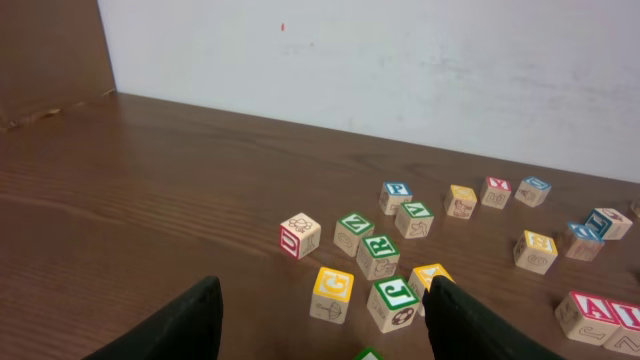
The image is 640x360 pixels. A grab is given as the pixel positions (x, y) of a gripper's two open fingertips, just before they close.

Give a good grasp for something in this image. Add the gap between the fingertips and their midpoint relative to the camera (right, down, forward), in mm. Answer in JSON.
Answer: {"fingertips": [[301, 293], [360, 309]], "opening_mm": 52, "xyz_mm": [7, 104, 279]}

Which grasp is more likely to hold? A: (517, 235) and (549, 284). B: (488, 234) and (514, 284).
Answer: A

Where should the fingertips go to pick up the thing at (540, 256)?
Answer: [[505, 249], [556, 265]]

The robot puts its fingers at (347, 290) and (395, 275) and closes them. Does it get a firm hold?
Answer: No

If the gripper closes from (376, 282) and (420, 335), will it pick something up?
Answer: Yes

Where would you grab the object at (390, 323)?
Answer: [[366, 333], [427, 309]]

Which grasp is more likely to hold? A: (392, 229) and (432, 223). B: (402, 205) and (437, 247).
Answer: A

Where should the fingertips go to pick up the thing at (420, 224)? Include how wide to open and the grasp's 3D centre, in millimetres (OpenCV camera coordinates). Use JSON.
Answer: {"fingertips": [[385, 217], [439, 233]], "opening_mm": 64, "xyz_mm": [105, 53, 383]}

